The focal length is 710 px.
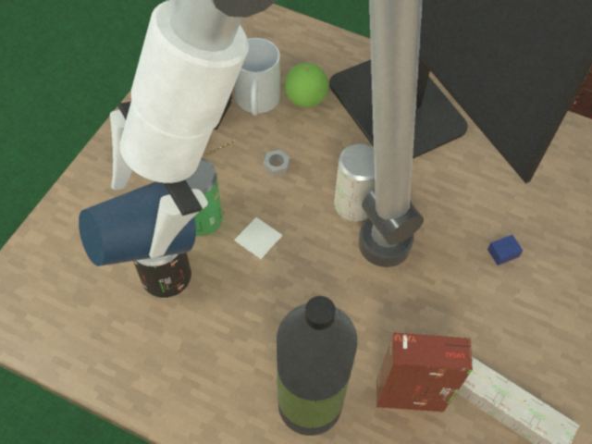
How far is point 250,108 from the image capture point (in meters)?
1.212

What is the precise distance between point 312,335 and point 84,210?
0.827 feet

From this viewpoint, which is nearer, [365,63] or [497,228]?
[497,228]

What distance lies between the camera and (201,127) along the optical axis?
0.556 m

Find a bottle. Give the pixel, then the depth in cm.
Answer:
[314,365], 72.9 cm

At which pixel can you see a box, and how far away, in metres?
(516, 407), 0.921 metres

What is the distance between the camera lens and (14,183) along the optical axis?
2183mm

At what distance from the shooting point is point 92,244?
67.9 centimetres

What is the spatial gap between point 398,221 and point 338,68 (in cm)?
41.8

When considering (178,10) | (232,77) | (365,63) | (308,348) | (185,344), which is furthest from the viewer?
(365,63)

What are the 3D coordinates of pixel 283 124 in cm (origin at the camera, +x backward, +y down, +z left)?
(-120.8, -16.7, 2.1)

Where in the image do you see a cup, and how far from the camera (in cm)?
[129, 228], 66.7 cm

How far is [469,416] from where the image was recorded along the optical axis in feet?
3.125

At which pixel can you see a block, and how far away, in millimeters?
(505,250), 1062 millimeters

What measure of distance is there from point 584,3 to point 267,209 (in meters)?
0.559

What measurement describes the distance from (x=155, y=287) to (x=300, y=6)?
1848 millimetres

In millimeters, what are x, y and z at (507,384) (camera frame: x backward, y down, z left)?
(-937, 217, -283)

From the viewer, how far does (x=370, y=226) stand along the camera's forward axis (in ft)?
3.494

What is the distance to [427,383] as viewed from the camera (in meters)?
0.859

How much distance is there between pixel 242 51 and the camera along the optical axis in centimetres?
52.3

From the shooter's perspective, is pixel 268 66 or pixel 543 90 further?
pixel 268 66
